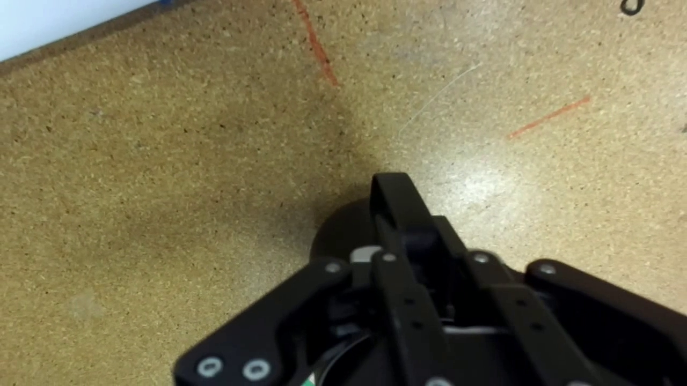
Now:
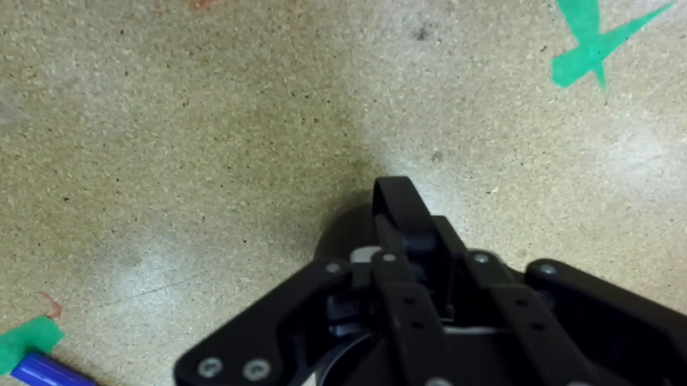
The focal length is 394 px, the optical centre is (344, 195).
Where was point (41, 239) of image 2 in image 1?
hidden
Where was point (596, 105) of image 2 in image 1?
out of view
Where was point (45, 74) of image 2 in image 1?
hidden
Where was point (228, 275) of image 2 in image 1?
hidden
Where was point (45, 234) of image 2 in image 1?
hidden
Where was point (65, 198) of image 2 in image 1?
hidden
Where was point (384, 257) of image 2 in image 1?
on the gripper
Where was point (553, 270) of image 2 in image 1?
on the gripper
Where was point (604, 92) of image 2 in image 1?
out of view
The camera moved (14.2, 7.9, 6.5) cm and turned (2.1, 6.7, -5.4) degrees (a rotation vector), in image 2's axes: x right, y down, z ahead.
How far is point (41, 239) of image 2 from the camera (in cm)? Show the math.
Same point in image 1: hidden, so can't triangulate
Depth ≈ 21.9 cm
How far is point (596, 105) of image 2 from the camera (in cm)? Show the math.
Same point in image 1: out of view, so can't triangulate
Depth ≈ 24.0 cm
